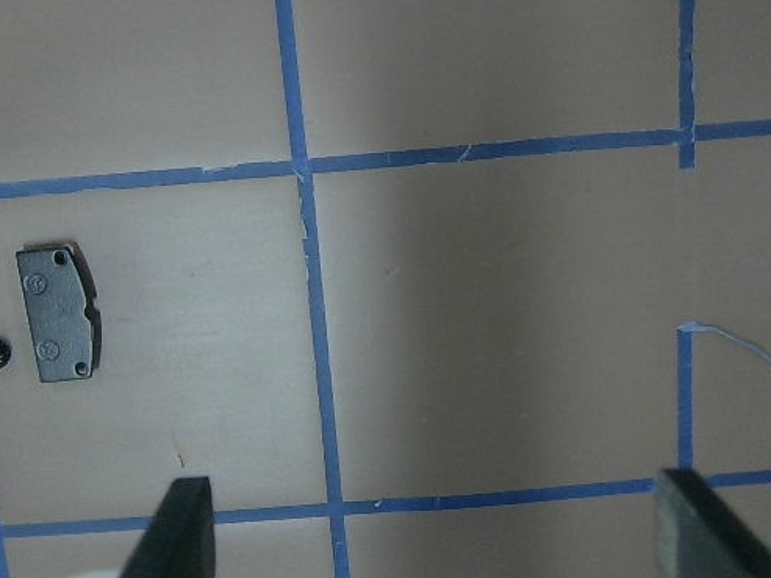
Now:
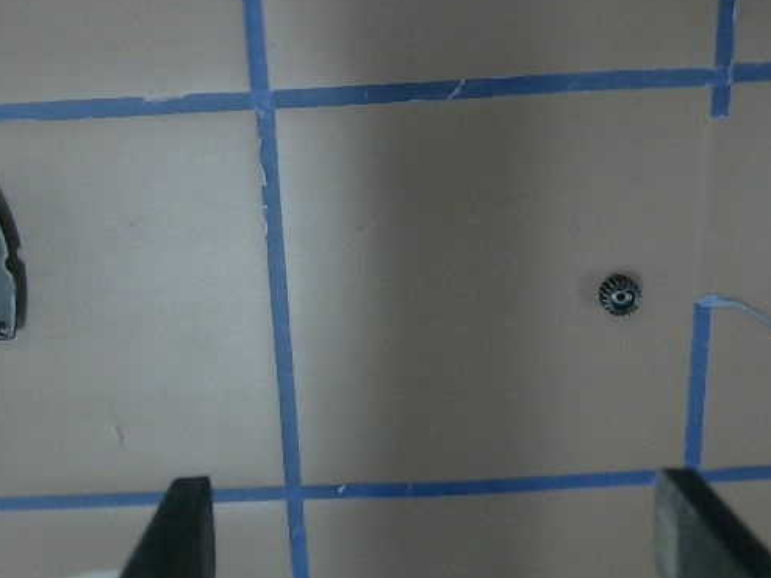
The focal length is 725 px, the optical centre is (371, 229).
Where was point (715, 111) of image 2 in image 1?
[683, 164]
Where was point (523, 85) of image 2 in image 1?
[520, 147]
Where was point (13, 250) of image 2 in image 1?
[90, 300]
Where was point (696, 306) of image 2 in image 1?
[679, 332]
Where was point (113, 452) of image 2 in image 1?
[174, 477]
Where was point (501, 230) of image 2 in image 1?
[507, 270]
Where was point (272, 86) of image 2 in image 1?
[310, 155]
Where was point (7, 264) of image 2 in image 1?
[85, 313]
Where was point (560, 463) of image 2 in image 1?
[569, 475]
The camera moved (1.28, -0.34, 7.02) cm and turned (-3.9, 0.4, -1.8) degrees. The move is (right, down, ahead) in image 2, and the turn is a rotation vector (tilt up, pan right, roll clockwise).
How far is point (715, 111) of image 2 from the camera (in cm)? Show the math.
Match in image 1: (683, 164)
Lens distortion: small
Corrected for the turn = (683, 164) rotated by (3.9, -0.4, 1.8) degrees = (682, 124)
Shift in x = 682 - 715 = -33 px
Pixels from centre = 682 - 371 = 311 px
Depth = (focal length × move right - pixels from centre × move ahead) / shift = (725 × 1.28 - 311 × 7.02) / (-33) = (928 - 2183.22) / (-33) = -1255.22 / (-33) = 38.0 cm
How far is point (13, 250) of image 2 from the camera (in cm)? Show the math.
Match in image 1: (90, 300)
Lens distortion: small
Corrected for the turn = (90, 300) rotated by (3.9, -0.4, 1.8) degrees = (84, 242)
Shift in x = 84 - 13 = 71 px
Pixels from centre = 84 - 371 = -287 px
Depth = (focal length × move right - pixels from centre × move ahead) / shift = (725 × 1.28 - (-287) × 7.02) / 71 = (928 - (-2014.74)) / 71 = 2942.74 / 71 = 41.4 cm
